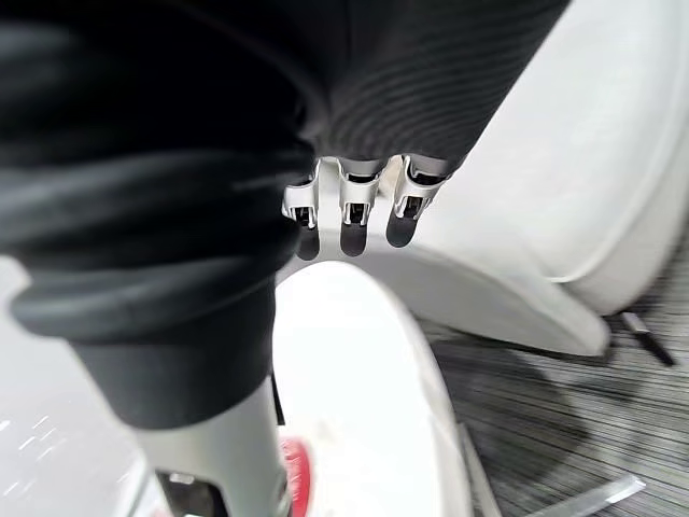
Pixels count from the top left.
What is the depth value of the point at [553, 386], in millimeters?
631 millimeters
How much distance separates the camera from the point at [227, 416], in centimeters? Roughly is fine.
7 centimeters
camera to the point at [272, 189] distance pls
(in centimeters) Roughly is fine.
6 centimeters
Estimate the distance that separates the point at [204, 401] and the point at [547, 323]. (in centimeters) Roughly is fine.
42 centimeters
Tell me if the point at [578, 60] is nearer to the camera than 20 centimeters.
nope
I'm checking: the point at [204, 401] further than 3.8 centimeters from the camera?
yep
